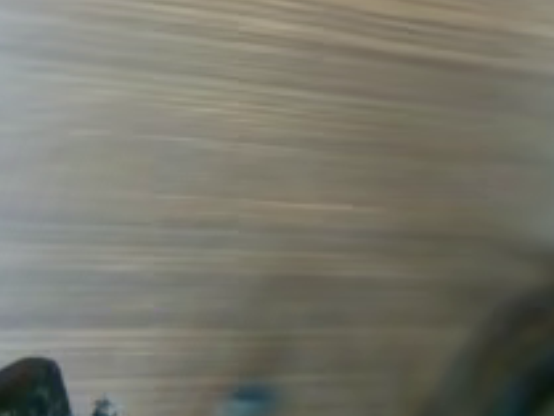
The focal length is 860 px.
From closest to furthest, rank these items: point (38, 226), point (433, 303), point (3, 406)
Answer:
point (3, 406) < point (38, 226) < point (433, 303)

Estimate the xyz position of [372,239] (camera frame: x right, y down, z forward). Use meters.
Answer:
(0.027, 0.009, 0.248)

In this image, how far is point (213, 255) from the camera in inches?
9.45

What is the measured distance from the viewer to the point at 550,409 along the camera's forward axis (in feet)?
0.863

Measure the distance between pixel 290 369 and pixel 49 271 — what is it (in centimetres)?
6.7

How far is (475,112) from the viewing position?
250 millimetres

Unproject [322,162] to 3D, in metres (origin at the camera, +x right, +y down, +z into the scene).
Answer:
(0.013, -0.012, 0.243)

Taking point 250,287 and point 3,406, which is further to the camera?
point 250,287

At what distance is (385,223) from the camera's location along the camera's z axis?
0.248m

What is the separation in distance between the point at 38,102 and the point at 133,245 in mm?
42

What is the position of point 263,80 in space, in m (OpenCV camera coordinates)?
(-0.003, -0.034, 0.238)

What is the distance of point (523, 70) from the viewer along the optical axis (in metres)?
0.251

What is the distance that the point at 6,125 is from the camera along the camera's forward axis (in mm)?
228

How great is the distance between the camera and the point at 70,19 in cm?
22.8

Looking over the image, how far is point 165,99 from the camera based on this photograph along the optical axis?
0.234m

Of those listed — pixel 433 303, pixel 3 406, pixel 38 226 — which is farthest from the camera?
pixel 433 303

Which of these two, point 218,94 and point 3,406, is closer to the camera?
point 3,406

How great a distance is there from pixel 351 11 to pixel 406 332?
0.093 m

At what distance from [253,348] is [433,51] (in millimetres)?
96

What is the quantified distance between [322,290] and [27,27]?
0.330 ft

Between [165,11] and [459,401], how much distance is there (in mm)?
138

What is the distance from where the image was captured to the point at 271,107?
239 mm
